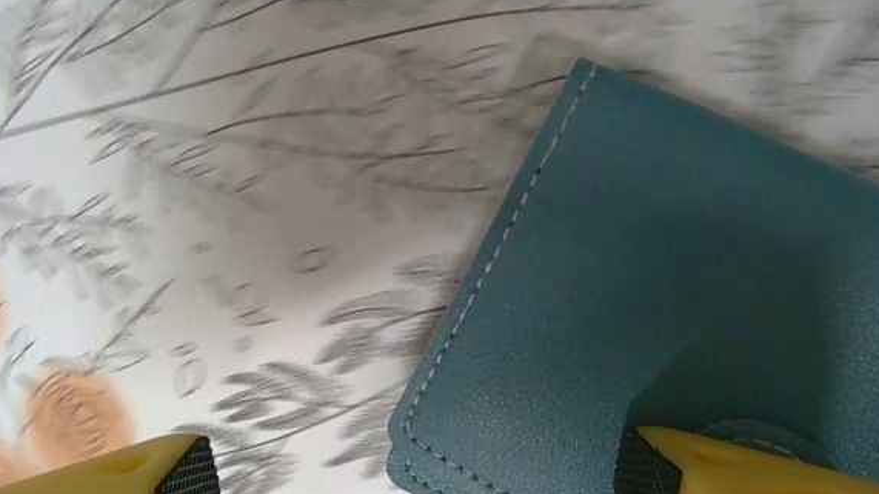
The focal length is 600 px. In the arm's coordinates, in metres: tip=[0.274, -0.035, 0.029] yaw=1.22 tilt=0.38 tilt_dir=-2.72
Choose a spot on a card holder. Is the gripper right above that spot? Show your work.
Card holder: at (682, 307)
Going straight down, the gripper lands at: (439, 412)
Error right in the picture ≈ 0.039 m
Error up in the picture ≈ 0.023 m
Picture right, in the arm's axes = (cos(yaw), sin(yaw)) = (cos(1.22), sin(1.22)) = (0.344, 0.939)
Picture up, in the arm's axes = (-sin(yaw), cos(yaw)) = (-0.939, 0.344)
Move = error right * picture right + error up * picture up = 0.039 * (0.344, 0.939) + 0.023 * (-0.939, 0.344) = (-0.008, 0.045) m
Goal = tip + move = (0.274, -0.035) + (-0.008, 0.045) = (0.266, 0.010) m
Length of the move = sqrt((-0.008)^2 + 0.045^2) = 0.046 m
Lined up (within 0.02 m)? 0.046 >= 0.02, so no
